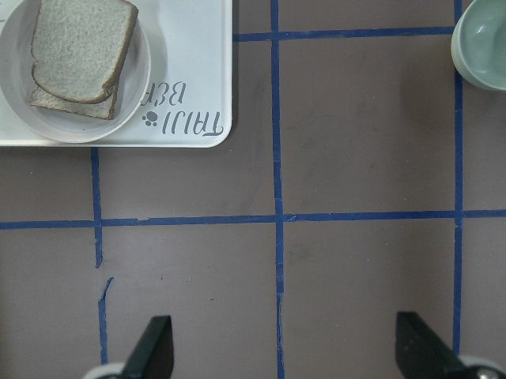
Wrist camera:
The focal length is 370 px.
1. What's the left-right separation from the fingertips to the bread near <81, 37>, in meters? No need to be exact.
0.22 left
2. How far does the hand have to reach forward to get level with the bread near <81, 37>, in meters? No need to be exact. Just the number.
0.30
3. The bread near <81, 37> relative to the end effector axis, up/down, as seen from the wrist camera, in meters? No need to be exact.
0.21 up
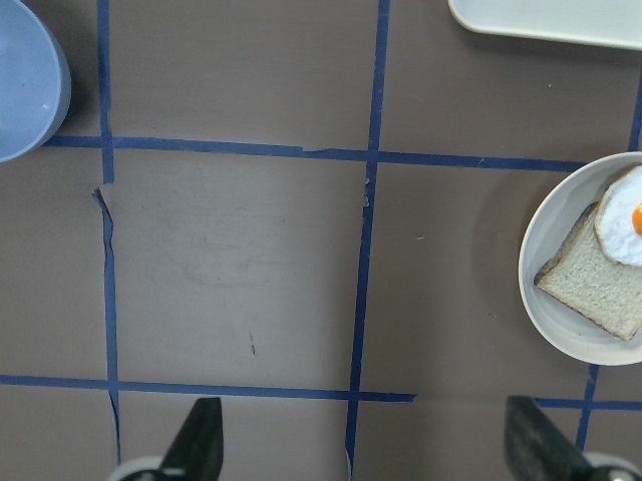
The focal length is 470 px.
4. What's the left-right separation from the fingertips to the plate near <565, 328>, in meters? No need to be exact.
0.22 right
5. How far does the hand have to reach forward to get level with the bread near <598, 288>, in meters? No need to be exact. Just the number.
0.28
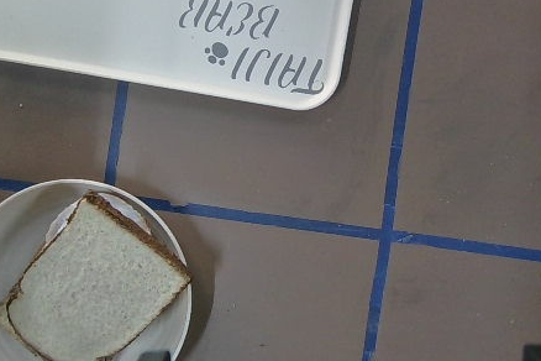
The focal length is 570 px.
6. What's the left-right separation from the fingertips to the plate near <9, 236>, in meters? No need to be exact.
0.26 left
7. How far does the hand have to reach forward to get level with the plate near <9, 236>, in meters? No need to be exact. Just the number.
0.33
